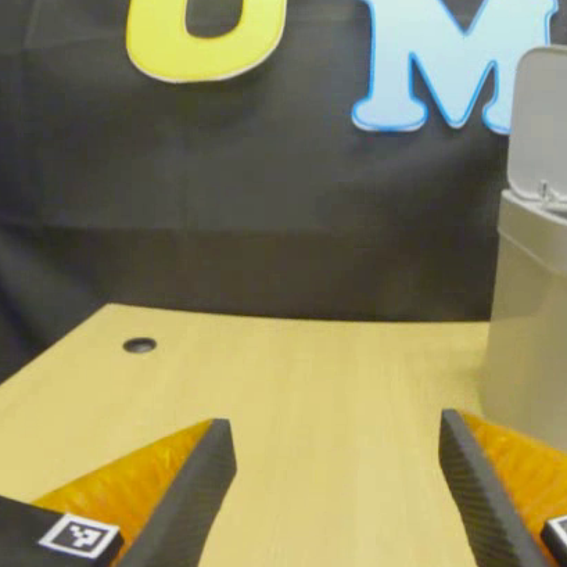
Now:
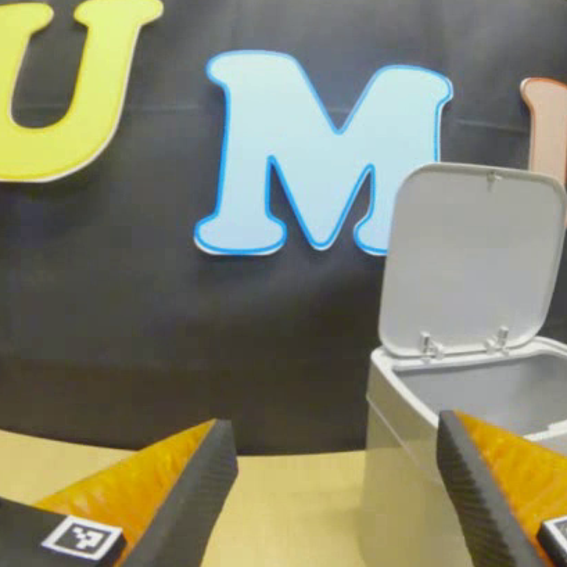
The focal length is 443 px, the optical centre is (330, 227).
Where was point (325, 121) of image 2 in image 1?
[453, 26]
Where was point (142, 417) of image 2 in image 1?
[295, 282]
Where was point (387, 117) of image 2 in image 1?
[504, 23]
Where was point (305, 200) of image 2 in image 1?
[442, 87]
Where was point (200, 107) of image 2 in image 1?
[347, 18]
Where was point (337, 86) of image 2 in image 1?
[460, 0]
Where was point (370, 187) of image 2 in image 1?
[494, 78]
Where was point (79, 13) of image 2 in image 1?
out of view
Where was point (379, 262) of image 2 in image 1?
[503, 139]
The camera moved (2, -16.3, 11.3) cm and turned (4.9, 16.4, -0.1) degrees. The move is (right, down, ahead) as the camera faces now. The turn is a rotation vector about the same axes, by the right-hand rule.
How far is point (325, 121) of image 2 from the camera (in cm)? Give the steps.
Same point in image 1: (453, 26)
Lens distortion: too large to triangulate
Depth by eye: about 63.6 cm
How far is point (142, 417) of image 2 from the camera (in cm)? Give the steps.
Same point in image 1: (295, 282)
Lens distortion: too large to triangulate
Depth by eye: about 58.0 cm
